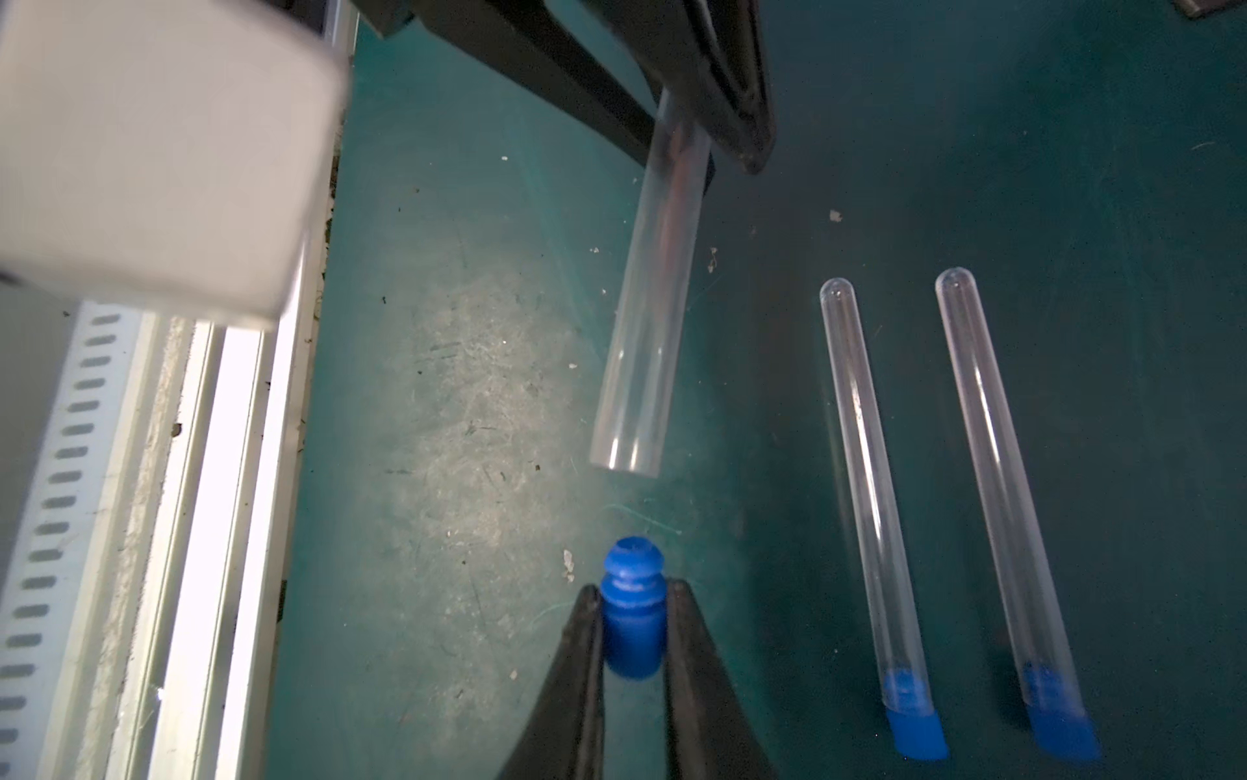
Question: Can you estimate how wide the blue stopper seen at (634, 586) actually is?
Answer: 1.2 cm

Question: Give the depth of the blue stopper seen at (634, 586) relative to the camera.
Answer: 8.6 cm

